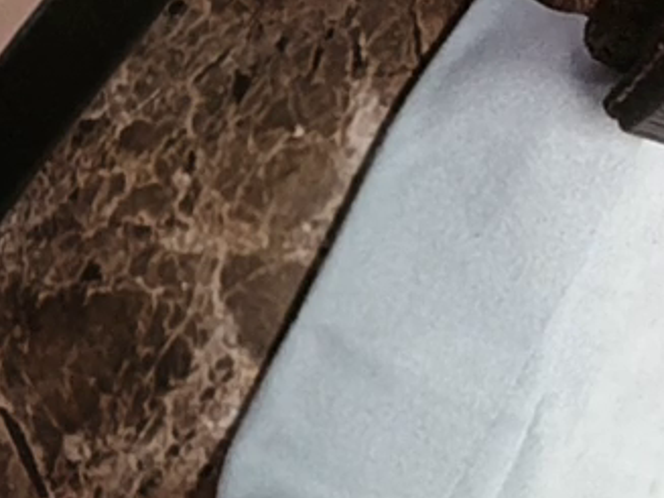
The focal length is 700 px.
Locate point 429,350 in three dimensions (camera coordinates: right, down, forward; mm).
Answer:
(16, 17, 117)

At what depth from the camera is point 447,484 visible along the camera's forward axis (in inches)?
4.64

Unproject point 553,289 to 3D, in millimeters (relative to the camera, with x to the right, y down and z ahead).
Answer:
(39, 7, 120)

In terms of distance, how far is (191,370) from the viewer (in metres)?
0.111

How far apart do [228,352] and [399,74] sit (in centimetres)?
5.5

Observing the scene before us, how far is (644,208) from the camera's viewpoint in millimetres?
124

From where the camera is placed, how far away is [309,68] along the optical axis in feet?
0.372

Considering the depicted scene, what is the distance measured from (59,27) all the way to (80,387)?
2.62 inches

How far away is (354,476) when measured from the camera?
11.5 cm

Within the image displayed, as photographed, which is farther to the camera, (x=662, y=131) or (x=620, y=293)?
(x=620, y=293)

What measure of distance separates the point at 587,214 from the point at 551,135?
0.016 metres

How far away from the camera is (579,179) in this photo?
0.120 metres

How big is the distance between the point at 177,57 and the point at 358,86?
3.0 cm

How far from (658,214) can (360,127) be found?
6.1cm

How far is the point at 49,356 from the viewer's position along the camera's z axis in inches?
4.20

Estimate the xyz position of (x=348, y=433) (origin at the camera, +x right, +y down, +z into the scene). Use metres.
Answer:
(0.003, 0.031, 0.115)

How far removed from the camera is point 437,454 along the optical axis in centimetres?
11.7

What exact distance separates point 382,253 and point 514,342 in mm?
29

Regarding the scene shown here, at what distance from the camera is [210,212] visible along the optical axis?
11.1 centimetres
